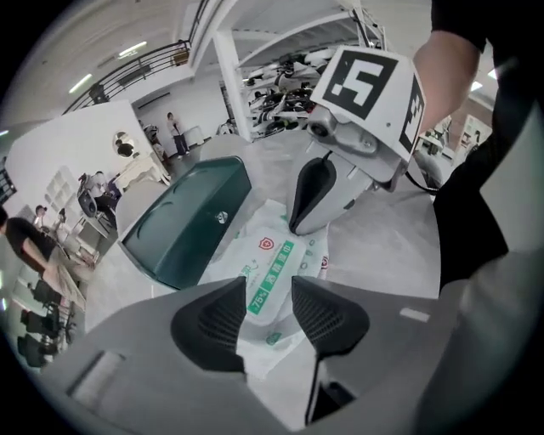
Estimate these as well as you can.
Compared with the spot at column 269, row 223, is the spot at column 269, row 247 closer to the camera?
yes
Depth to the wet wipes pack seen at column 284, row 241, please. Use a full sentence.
Relative to the camera, the wet wipes pack seen at column 284, row 241 sits at a depth of 151 millimetres.
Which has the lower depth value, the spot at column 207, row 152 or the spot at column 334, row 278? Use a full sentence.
When the spot at column 207, row 152 and the spot at column 334, row 278 are compared by distance to the camera, the closer is the spot at column 334, row 278.
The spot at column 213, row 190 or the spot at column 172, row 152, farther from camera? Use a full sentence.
Between the spot at column 213, row 190 and the spot at column 172, row 152, the more distant from the lens is the spot at column 172, row 152.
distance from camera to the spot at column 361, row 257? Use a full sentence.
From the viewpoint of this photo, the spot at column 361, row 257 is 152 millimetres away.
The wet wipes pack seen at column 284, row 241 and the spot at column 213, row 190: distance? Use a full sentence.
The 3D distance between the wet wipes pack seen at column 284, row 241 and the spot at column 213, row 190 comes to 136 millimetres.
